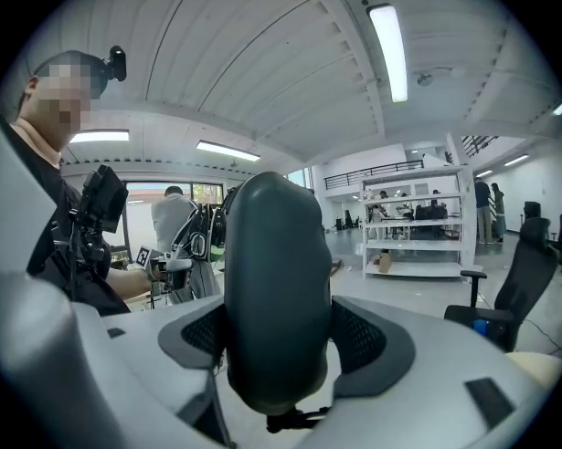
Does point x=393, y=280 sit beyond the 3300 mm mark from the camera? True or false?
False.
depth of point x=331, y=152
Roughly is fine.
Approx. 294 cm.
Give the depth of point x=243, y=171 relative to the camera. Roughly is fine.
Approx. 399 cm.
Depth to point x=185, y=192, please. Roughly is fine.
Approx. 320 cm.
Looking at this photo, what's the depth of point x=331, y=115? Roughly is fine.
Approx. 185 cm.
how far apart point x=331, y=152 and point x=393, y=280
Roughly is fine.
Approx. 299 cm.
